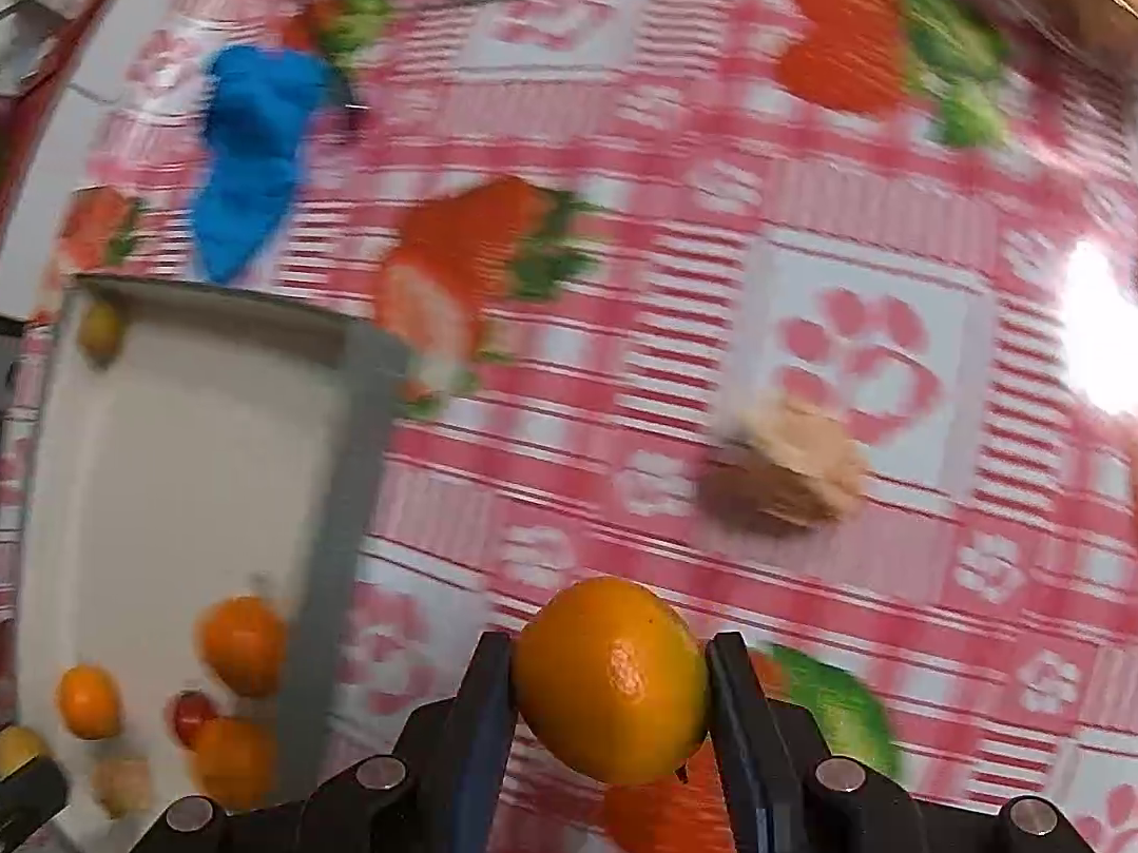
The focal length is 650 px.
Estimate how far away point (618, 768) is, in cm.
10.3
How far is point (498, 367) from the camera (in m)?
0.197
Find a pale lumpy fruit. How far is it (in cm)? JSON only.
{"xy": [801, 458], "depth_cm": 14.6}
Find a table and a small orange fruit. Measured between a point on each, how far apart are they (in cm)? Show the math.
Table: pixel (878, 332), depth ≈ 16.8 cm
Small orange fruit: pixel (613, 680), depth ≈ 10.2 cm
Difference across the image ≈ 10.5 cm
Depth difference = 16.8 − 10.2 = 6.6 cm
Distance = √(difference across the image² + depth difference²) = √(10.5² + 6.6²) = 12.4 cm
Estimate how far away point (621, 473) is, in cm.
18.4
